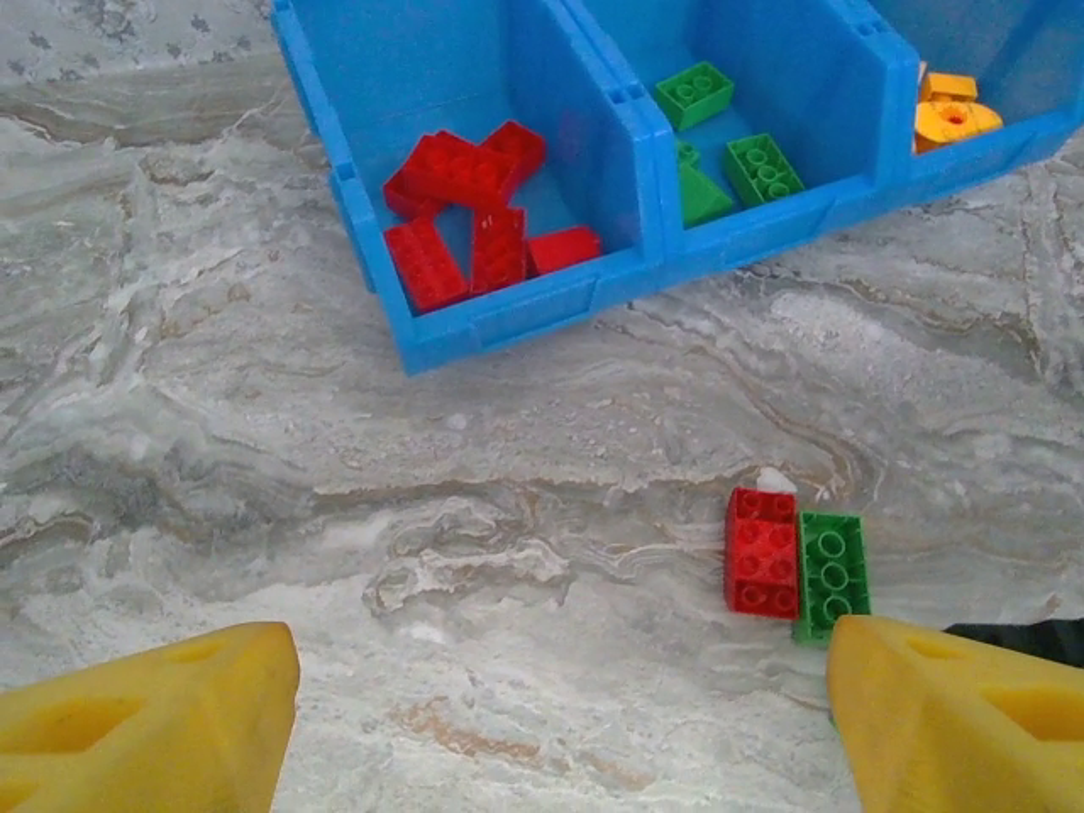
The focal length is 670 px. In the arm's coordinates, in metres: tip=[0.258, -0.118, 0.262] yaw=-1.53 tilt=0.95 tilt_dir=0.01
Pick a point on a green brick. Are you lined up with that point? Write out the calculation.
Green brick: pixel (830, 573)
Spot straight below the gripper: (539, 735)
Gap right in the image ≈ 0.145 m
Gap up in the image ≈ 0.072 m
Image right, in the arm's axes = (cos(yaw), sin(yaw)) = (cos(-1.53), sin(-1.53)) = (0.041, -0.999)
Image up, in the arm's axes = (-sin(yaw), cos(yaw)) = (0.999, 0.041)
Move = gap right × image right + gap up × image up = 0.145 × (0.041, -0.999) + 0.072 × (0.999, 0.041) = (0.078, -0.142) m
Target = tip + move = (0.258, -0.118) + (0.078, -0.142) = (0.336, -0.260) m
Length of the move = √(0.078² + (-0.142)²) = 0.162 m
Lined up (within 0.02 m)? 0.162 ≥ 0.02, so no
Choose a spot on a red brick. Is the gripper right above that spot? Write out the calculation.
Red brick: pixel (761, 551)
Spot straight below the gripper: (539, 735)
Gap right in the image ≈ 0.110 m
Gap up in the image ≈ 0.083 m
Image right, in the arm's axes = (cos(yaw), sin(yaw)) = (cos(-1.53), sin(-1.53)) = (0.041, -0.999)
Image up, in the arm's axes = (-sin(yaw), cos(yaw)) = (0.999, 0.041)
Move = gap right × image right + gap up × image up = 0.110 × (0.041, -0.999) + 0.083 × (0.999, 0.041) = (0.087, -0.106) m
Target = tip + move = (0.258, -0.118) + (0.087, -0.106) = (0.345, -0.224) m
Length of the move = √(0.087² + (-0.106)²) = 0.137 m
Lined up (within 0.02 m)? 0.137 ≥ 0.02, so no
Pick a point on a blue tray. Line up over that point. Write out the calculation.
Blue tray: pixel (508, 322)
Spot straight below the gripper: (539, 735)
Gap right in the image ≈ -0.019 m
Gap up in the image ≈ 0.201 m
Image right, in the arm's axes = (cos(yaw), sin(yaw)) = (cos(-1.53), sin(-1.53)) = (0.041, -0.999)
Image up, in the arm's axes = (-sin(yaw), cos(yaw)) = (0.999, 0.041)
Move = gap right × image right + gap up × image up = -0.019 × (0.041, -0.999) + 0.201 × (0.999, 0.041) = (0.200, 0.027) m
Target = tip + move = (0.258, -0.118) + (0.200, 0.027) = (0.458, -0.091) m
Length of the move = √(0.200² + 0.027²) = 0.202 m
Lined up already (within 0.02 m)? 0.202 ≥ 0.02, so no
